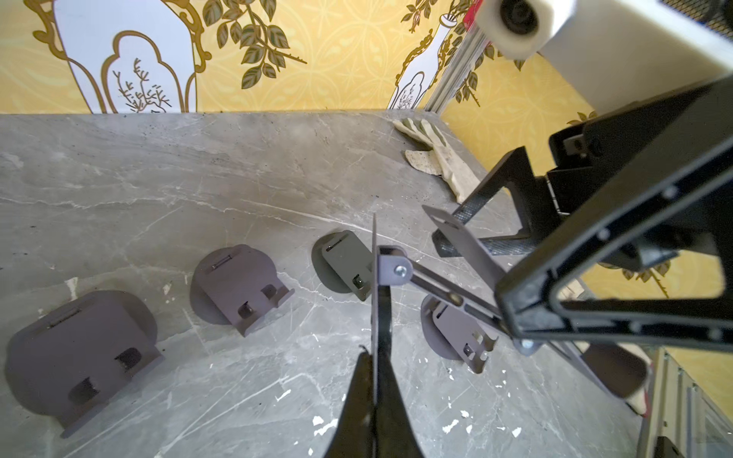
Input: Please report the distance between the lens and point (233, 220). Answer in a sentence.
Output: It's about 32 cm away.
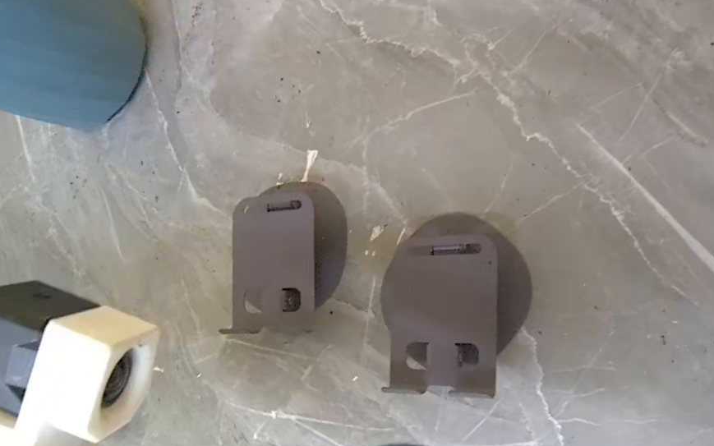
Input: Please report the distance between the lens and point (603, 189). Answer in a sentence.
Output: It's about 30 cm away.
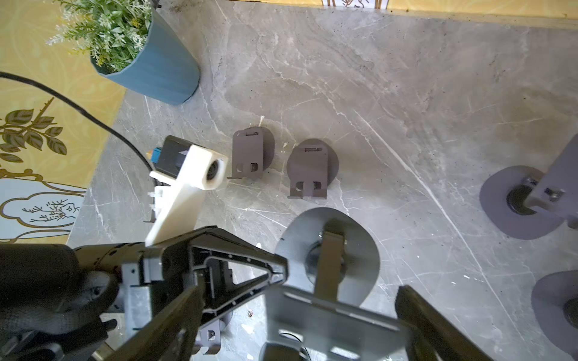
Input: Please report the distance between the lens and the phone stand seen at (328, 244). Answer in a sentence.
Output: It's about 15 cm away.
